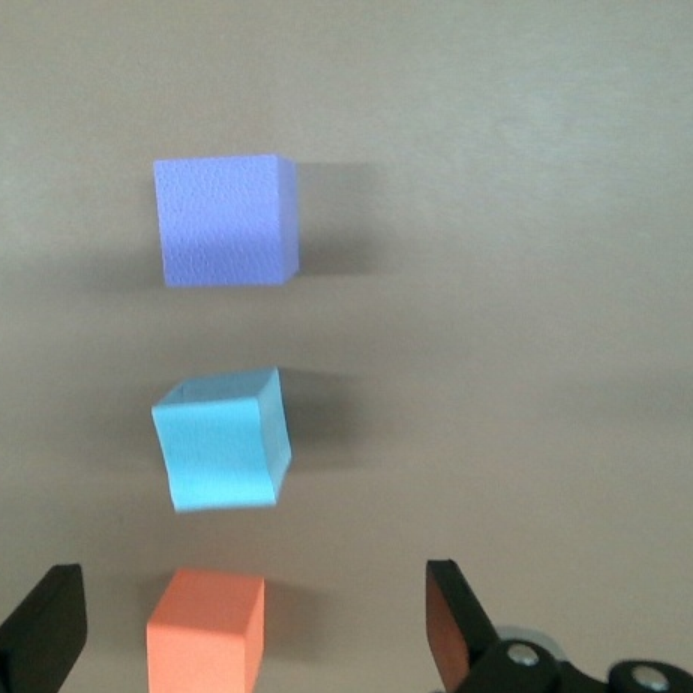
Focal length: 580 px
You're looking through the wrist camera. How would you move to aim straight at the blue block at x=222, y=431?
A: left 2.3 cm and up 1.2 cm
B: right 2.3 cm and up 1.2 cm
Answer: A
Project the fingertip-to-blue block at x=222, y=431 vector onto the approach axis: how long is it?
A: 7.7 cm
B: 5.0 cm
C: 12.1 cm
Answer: C
